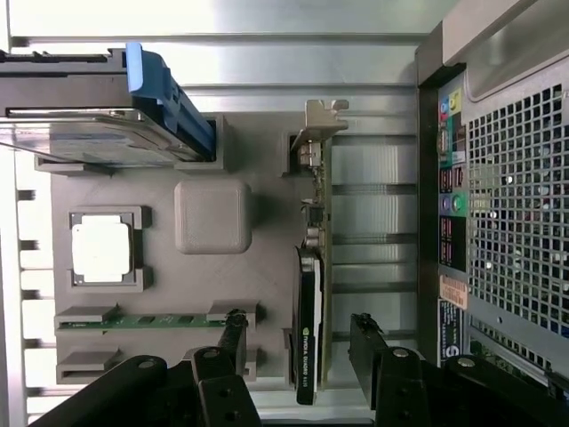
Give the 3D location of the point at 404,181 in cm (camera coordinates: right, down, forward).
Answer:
(9.7, -2.9, 28.1)

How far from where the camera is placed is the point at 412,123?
0.280m

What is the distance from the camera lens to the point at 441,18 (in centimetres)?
27.6

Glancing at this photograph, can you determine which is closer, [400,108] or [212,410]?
[212,410]

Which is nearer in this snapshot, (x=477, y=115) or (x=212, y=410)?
(x=212, y=410)

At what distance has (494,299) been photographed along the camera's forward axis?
202 millimetres

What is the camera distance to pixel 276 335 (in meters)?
0.277

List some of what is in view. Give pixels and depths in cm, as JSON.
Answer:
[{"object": "gray tray", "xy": [267, 248], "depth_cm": 27.5}, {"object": "gpu", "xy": [308, 348], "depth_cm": 20.3}, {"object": "narrow green memory stick", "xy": [147, 321], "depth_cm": 25.8}, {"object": "raised gray block", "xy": [212, 216], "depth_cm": 13.4}]

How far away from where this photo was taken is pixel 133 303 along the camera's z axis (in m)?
0.272

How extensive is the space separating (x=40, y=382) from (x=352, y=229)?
0.284 meters

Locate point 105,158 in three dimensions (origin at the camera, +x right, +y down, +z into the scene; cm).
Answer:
(-11.4, -3.7, 22.2)

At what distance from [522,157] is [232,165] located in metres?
0.184

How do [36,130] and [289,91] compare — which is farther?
[289,91]

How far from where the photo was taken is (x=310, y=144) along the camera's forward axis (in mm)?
194

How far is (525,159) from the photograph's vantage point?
17.2 cm

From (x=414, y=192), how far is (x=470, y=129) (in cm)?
7.0

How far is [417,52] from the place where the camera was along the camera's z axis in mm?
267

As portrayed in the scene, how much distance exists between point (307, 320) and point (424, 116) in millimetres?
176
